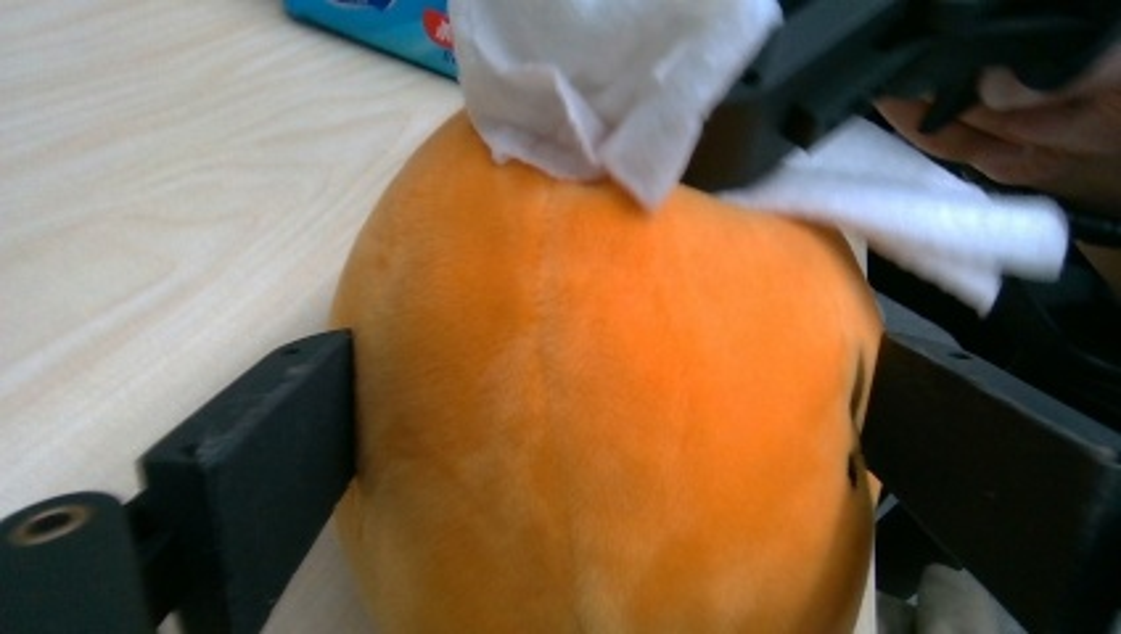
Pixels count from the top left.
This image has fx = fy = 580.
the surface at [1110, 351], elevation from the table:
0.037m
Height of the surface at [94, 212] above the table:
0.000m
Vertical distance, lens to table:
0.142m
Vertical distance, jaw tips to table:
0.062m
